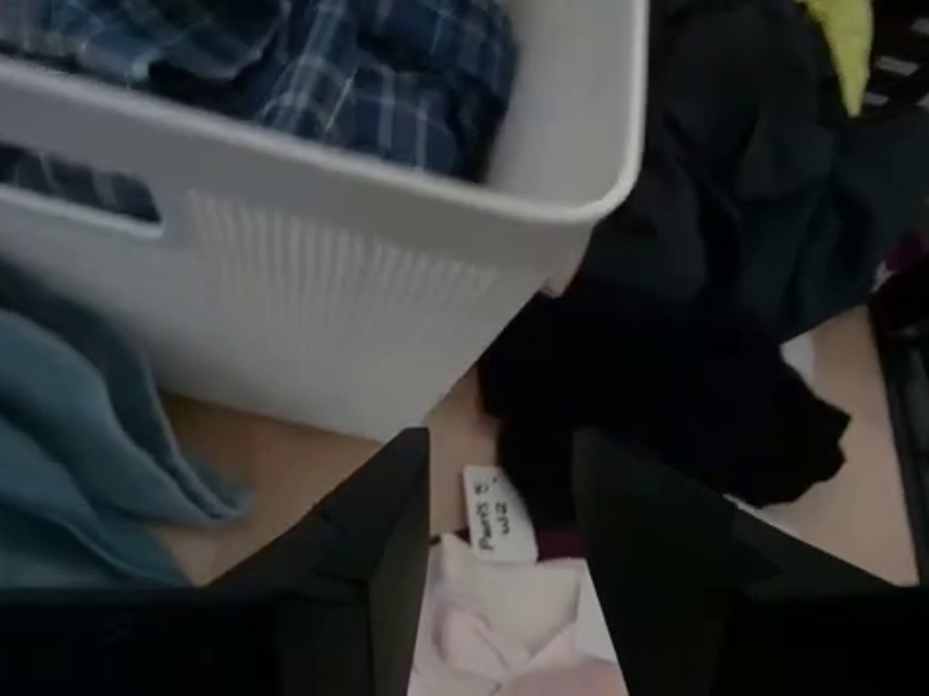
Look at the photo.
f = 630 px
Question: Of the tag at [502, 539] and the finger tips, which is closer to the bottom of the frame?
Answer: The tag at [502, 539] is nearer the bottom of the frame than the finger tips.

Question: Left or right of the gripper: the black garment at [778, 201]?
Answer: To reach the black garment at [778, 201], the hand has to go right.

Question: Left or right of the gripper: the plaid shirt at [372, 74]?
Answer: To reach the plaid shirt, the hand has to go left.

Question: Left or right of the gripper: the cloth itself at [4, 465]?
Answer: To reach the cloth itself at [4, 465], the hand has to go left.

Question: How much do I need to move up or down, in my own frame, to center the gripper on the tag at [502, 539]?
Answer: The gripper's vertical error to the tag at [502, 539], expressed in its own frame, is 0.138 metres down.

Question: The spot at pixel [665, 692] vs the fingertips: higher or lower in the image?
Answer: In the image, the spot at pixel [665, 692] appears lower than the fingertips.

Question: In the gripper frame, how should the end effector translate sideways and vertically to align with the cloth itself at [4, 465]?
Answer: The sideways and vertical offset from the gripper's axis to the cloth itself at [4, 465] is 0.171 metres left and 0.060 metres down.

